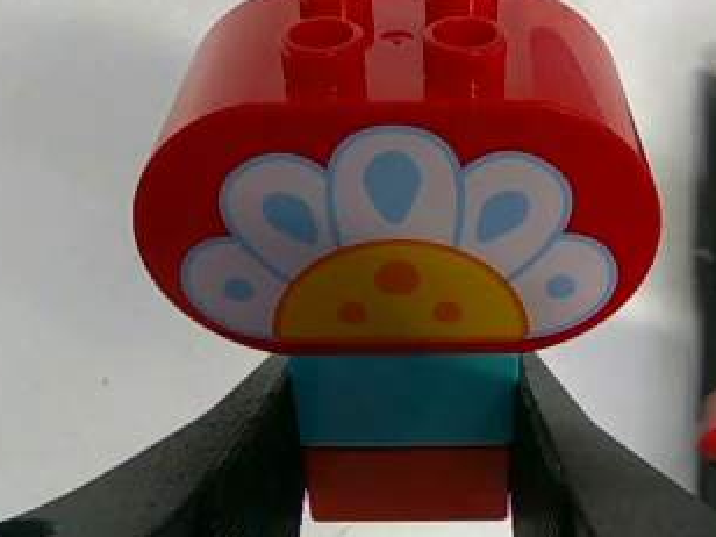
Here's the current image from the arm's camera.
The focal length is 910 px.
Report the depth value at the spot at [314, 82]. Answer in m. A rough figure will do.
The depth is 0.10 meters.
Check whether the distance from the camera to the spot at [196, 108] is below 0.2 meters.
yes
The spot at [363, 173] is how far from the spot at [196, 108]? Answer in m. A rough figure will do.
I'd say 0.02 meters.
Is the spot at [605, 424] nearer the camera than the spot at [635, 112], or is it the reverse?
That would be the spot at [635, 112].
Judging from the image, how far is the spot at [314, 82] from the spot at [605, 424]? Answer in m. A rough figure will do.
0.45 meters or so.
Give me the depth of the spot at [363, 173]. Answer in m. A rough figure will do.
0.10 meters from the camera.
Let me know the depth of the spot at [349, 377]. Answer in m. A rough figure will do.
That's 0.13 meters.
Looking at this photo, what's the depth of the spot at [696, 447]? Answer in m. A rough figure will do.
The camera is 0.55 meters from the spot at [696, 447].
